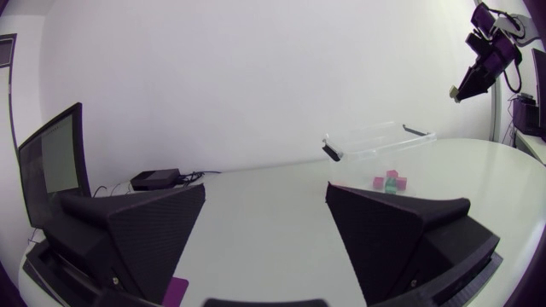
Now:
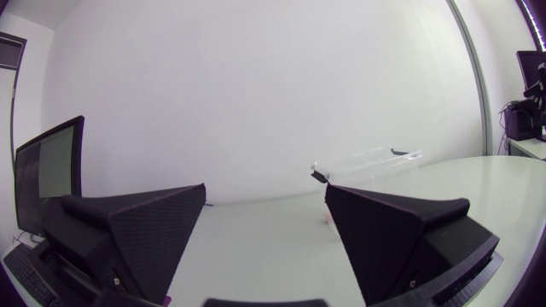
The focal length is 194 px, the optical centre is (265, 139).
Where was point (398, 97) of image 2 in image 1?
[411, 68]
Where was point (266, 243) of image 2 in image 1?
[276, 216]
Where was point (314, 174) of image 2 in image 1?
[325, 148]
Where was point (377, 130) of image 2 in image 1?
[388, 100]
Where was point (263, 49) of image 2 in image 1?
[270, 11]
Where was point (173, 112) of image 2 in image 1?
[176, 79]
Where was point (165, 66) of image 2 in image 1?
[165, 32]
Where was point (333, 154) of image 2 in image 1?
[343, 121]
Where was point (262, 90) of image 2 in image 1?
[269, 54]
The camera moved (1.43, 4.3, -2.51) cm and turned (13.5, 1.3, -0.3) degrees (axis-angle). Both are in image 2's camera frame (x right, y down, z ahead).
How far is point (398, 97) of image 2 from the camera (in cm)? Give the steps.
Same point in image 1: (411, 68)
Lens distortion: too large to triangulate
Estimated depth ≈ 75.2 cm
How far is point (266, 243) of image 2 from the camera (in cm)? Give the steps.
Same point in image 1: (276, 216)
Lens distortion: too large to triangulate
Estimated depth ≈ 44.9 cm
